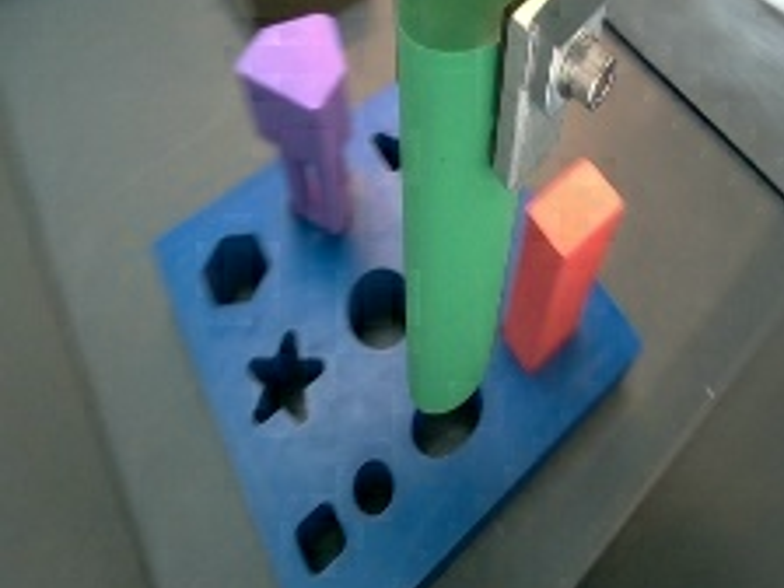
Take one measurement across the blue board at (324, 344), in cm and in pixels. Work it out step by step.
Actual span: about 24.1 cm
Edges: (193, 218), (495, 509)
Span in pixels = sqrt((495 - 193)^2 + (509 - 218)^2) = 419 px
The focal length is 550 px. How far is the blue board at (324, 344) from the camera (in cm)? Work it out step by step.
Depth = focal length * actual span / span in pixels = 550 * 24.1 / 419 = 31.6 cm
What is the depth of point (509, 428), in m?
0.315
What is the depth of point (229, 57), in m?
0.506
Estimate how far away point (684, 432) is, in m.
0.366
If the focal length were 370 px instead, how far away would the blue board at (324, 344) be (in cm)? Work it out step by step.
Depth = focal length * actual span / span in pixels = 370 * 24.1 / 419 = 21.3 cm
